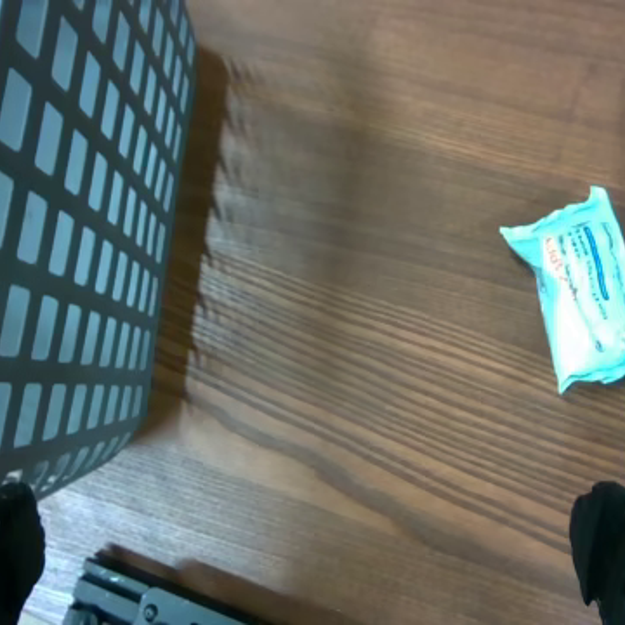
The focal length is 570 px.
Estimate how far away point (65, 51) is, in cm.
22.0
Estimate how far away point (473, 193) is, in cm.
41.6
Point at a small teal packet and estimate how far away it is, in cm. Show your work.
Pixel: (570, 245)
Edge pixels: (554, 211), (616, 379)
Size in the image = √((616 − 554)² + (379 − 211)²) = 179 px
Physical size ≈ 11.6 cm
Distance = focal length × physical size / size in the image = 570 × 11.6 / 179 = 36.9 cm
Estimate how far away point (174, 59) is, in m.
0.363
